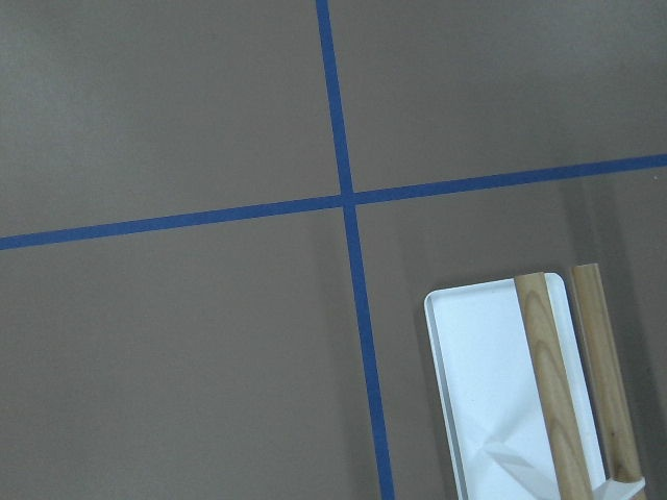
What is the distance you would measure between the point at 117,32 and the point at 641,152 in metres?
0.441

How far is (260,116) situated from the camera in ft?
1.298

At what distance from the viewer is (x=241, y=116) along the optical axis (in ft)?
1.300

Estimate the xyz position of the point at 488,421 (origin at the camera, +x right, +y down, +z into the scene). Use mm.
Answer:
(115, 126, 361)

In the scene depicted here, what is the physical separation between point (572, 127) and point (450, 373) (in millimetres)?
219

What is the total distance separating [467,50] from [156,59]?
257mm

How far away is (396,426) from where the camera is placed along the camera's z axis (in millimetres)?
364

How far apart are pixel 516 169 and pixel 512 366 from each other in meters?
0.154

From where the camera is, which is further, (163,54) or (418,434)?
(163,54)

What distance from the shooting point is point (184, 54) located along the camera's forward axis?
15.89 inches

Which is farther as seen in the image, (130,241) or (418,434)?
(130,241)

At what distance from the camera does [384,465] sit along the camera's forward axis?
0.361m

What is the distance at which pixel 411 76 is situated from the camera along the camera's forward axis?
39.7 cm

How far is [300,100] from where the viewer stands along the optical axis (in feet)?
1.301

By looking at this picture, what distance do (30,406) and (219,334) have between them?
0.155 meters

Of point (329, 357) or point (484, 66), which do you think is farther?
point (484, 66)

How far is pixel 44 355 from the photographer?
37.7cm

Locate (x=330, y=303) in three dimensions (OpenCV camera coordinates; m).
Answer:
(-0.002, 0.039, 0.376)

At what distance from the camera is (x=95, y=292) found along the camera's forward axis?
382 millimetres

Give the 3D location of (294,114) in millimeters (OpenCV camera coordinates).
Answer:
(-32, -113, 395)

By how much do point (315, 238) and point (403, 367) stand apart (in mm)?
121
